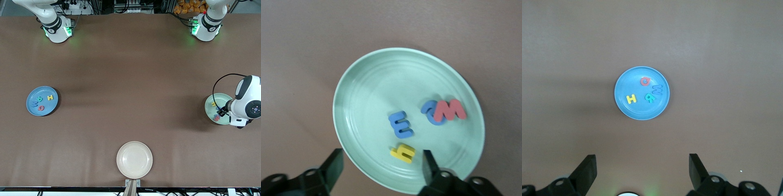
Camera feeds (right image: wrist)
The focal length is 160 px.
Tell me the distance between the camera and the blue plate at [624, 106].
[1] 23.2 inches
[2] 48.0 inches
1
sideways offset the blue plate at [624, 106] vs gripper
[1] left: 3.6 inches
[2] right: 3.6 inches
1
